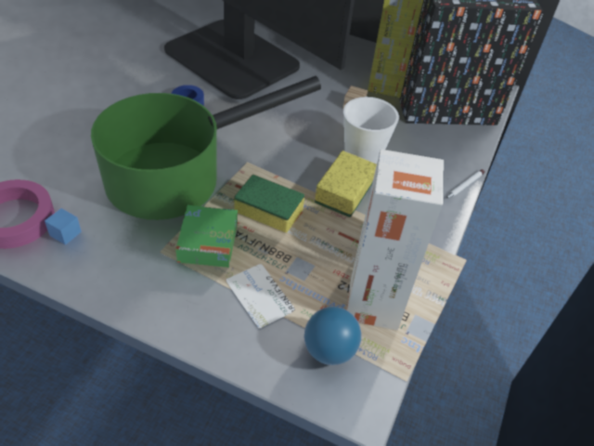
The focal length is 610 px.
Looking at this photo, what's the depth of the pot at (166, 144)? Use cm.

95.5

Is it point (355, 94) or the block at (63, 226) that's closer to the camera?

block at (63, 226)

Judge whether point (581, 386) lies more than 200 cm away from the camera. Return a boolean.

false

